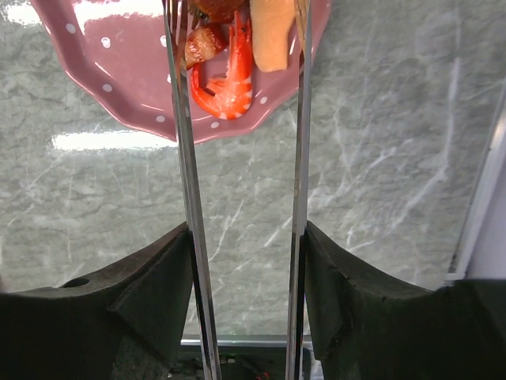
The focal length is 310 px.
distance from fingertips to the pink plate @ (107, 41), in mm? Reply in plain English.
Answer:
Straight-line range from the fingertips to the pink plate @ (107, 41): 182 millimeters.
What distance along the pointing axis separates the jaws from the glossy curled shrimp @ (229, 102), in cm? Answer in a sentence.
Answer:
Depth-wise, along the approach, the glossy curled shrimp @ (229, 102) lies in front of the fingers by 11.8 centimeters.
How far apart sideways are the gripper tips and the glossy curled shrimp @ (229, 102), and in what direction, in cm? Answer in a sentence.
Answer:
Centering the tool tip on the glossy curled shrimp @ (229, 102) calls for a sideways translation of 1.8 centimeters left.
